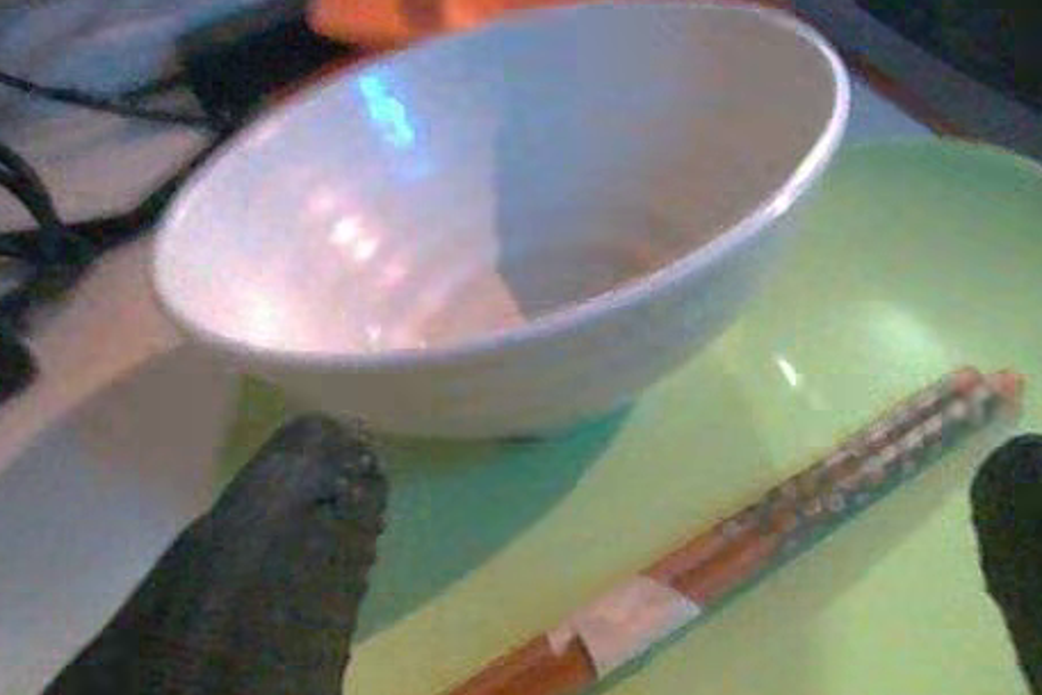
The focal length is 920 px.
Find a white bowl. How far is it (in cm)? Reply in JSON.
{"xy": [482, 233], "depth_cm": 25.8}
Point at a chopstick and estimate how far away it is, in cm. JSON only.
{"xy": [534, 682], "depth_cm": 15.7}
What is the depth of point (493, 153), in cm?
25.7
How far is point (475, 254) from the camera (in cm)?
25.6
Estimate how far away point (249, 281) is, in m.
0.207
